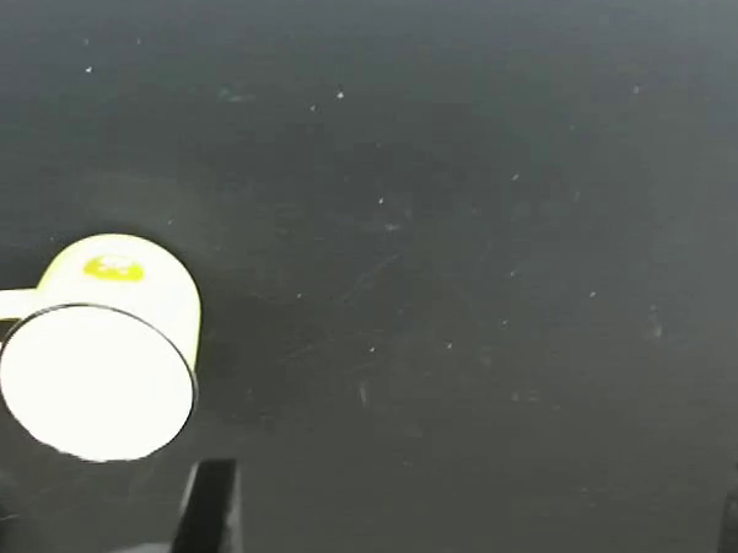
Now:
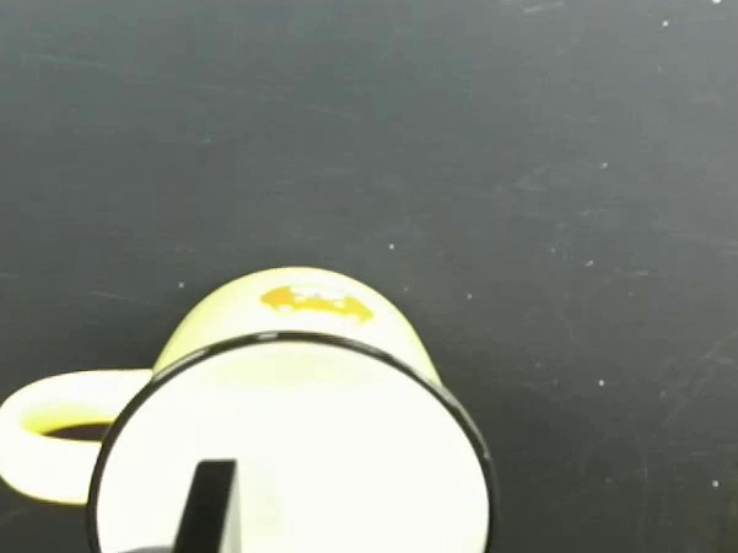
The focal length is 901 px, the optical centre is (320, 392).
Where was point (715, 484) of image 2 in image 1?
[372, 351]
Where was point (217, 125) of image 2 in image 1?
[63, 155]
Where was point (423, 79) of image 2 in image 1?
[178, 133]
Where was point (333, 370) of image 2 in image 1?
[104, 322]
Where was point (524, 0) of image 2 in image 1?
[232, 93]
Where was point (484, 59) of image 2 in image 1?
[212, 123]
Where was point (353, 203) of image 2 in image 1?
[145, 197]
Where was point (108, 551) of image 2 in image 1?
[7, 398]
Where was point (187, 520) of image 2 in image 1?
on the gripper
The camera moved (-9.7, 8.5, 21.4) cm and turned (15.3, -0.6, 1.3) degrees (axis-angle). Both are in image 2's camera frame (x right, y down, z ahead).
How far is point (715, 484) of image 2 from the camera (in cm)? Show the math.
Match in image 1: (372, 351)
Lens distortion: small
With the camera's turn undone = (372, 351) rotated by (-15.3, 0.6, -1.3) degrees = (385, 594)
Parallax in x = 385 - 715 = -330 px
Pixels from centre = 385 - 320 = 65 px
Depth = (focal length · move right - pixels from centre · move ahead) / parallax = (901 · (-9.7) - 65 · 21.4) / (-330) = (-8739.7 - 1391) / (-330) = -10130.7 / (-330) = 30.7 cm
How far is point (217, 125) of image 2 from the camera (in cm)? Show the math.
Match in image 1: (63, 155)
Lens distortion: small
With the camera's turn undone = (63, 155) rotated by (-15.3, 0.6, -1.3) degrees = (79, 407)
Parallax in y = 407 - 125 = 282 px
Pixels from centre = 407 - 392 = 15 px
Depth = (focal length · move down - pixels from centre · move ahead) / parallax = (901 · 8.5 - 15 · 21.4) / 282 = (7658.5 - 321) / 282 = 7337.5 / 282 = 26.0 cm
